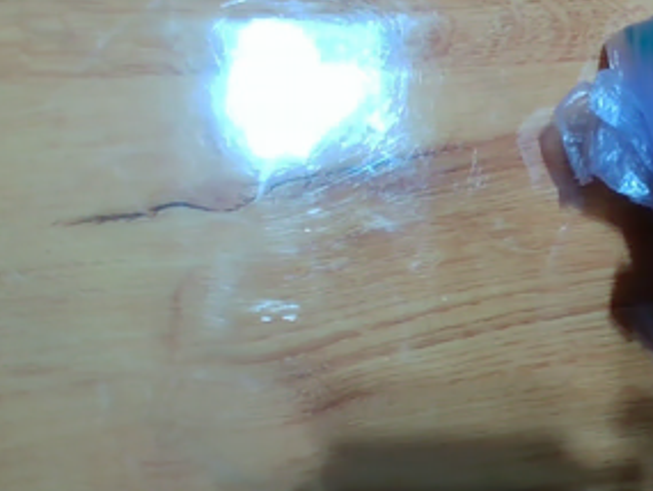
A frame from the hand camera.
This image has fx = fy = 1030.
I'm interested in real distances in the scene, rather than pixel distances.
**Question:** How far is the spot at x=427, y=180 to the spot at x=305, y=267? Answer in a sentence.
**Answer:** The real-world distance between the spot at x=427, y=180 and the spot at x=305, y=267 is approximately 6.2 centimeters.

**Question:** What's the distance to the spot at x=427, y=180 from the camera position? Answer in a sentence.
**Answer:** Measured from the camera, the spot at x=427, y=180 is 42.8 centimeters away.

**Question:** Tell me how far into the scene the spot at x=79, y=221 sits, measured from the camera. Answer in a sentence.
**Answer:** The z-distance from the camera to the spot at x=79, y=221 is 42.7 centimeters.

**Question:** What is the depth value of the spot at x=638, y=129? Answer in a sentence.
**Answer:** The camera is separated from the spot at x=638, y=129 by 36.0 centimeters.

